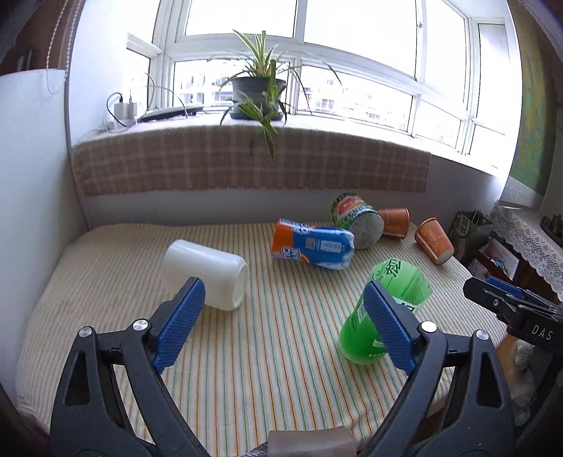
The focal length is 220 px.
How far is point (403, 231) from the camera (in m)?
0.41
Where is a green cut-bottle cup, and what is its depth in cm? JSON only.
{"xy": [362, 337], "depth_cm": 18.2}
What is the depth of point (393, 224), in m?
0.42
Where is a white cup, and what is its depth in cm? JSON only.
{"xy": [208, 274], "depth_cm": 23.0}
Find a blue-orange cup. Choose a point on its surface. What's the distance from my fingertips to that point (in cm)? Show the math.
Where the fingertips would meet: at (281, 279), depth ≈ 13.1 cm
Blue-orange cup: at (313, 246), depth ≈ 32.2 cm
Ahead = object depth - fingertip depth = 32.2 - 13.1 = 19.1 cm
Right of the fingertips ≈ 4.7 cm
Down from the fingertips ≈ 0.1 cm
Distance = sqrt(ahead^2 + right^2 + down^2) = sqrt(19.1^2 + 4.7^2 + 0.1^2) = 19.7 cm
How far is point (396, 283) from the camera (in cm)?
18.6
